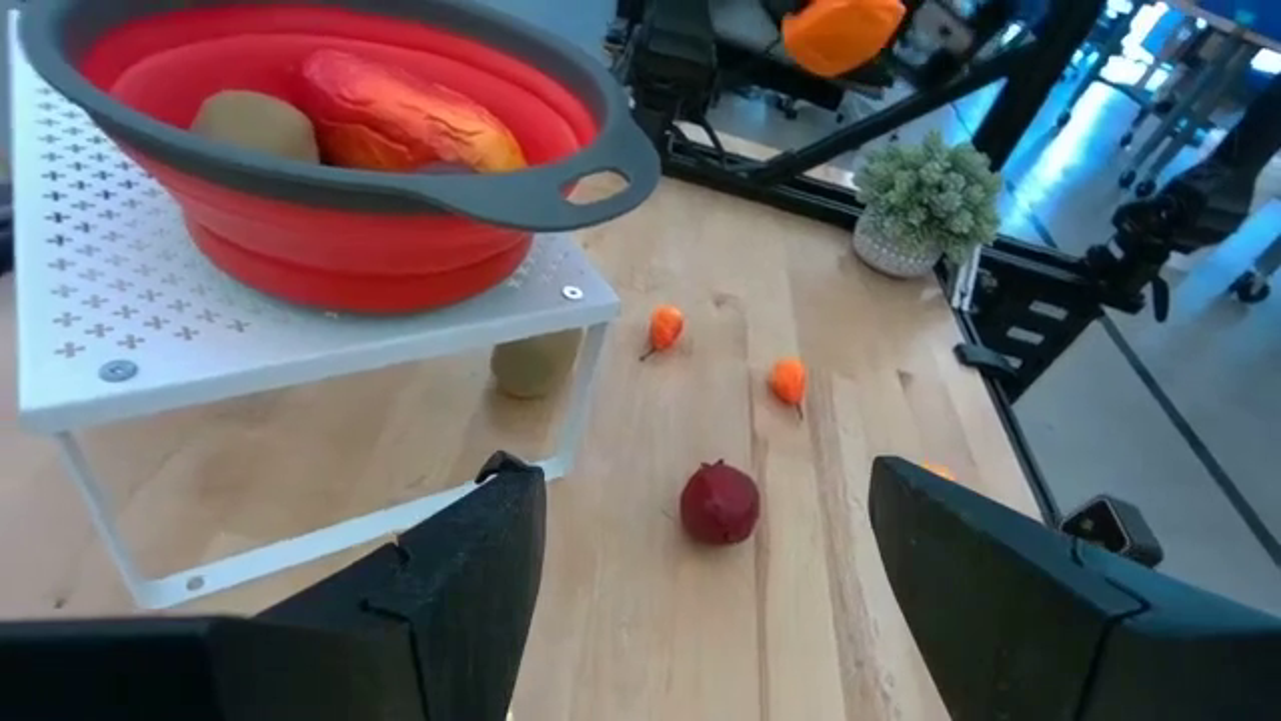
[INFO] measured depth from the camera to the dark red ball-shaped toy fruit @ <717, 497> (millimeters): 366
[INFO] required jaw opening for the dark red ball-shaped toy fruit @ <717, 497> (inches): 1.8
